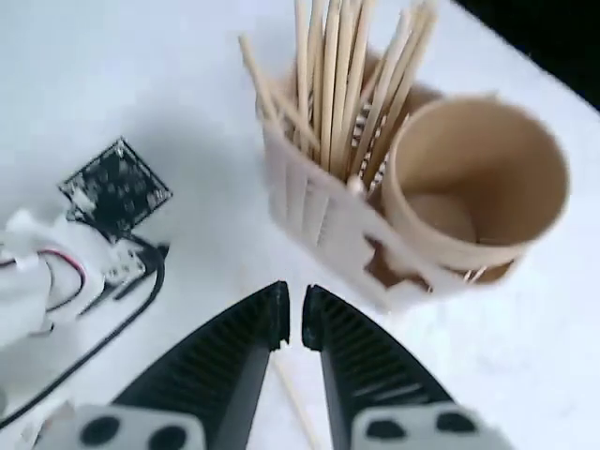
**What's the distance to the spot at pixel <493, 416> from the camera position? I need it in mm. Answer in JSON.**
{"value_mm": 334}

**What depth does the camera see the brown paper cup at <478, 178> at? I need it in mm. Answer in JSON.**
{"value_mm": 238}

**Work out how far the spot at pixel <79, 39> is from the brown paper cup at <478, 178>. I need it in mm. Answer in JSON.**
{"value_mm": 399}

**depth of the spot at pixel <547, 88>
I need it in mm. Answer in JSON.**
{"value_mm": 424}

